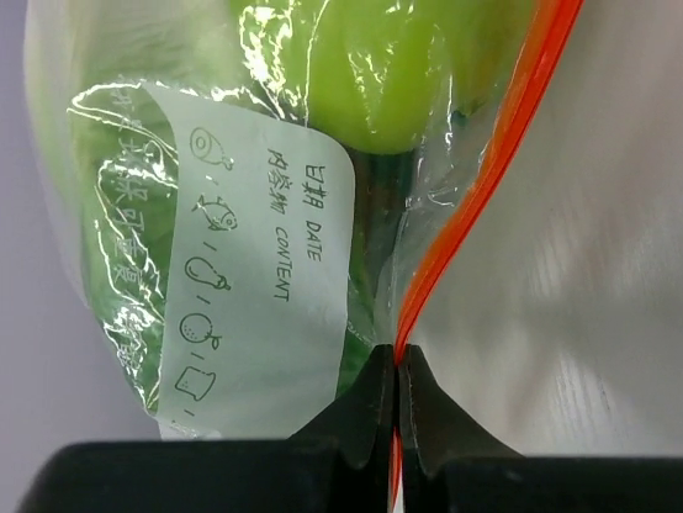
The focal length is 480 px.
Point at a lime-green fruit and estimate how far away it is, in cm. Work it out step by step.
Pixel: (365, 70)
Edges: (253, 77), (507, 77)
Size in the image = 507 − 253 = 254 px
True size ≈ 7.0 cm
Distance = focal length × true size ÷ size in the image = 480 × 7.0 ÷ 254 = 13.2 cm
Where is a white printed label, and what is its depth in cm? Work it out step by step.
Pixel: (255, 317)
Edges: (172, 262), (349, 256)
Size in the image = √((349 − 172)² + (262 − 256)²) = 177 px
True size ≈ 5.1 cm
Distance = focal length × true size ÷ size in the image = 480 × 5.1 ÷ 177 = 13.8 cm
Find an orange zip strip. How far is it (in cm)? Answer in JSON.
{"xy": [529, 64], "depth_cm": 13.4}
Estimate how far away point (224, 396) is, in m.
0.15
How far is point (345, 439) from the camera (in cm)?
7.9
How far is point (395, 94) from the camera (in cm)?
12.8
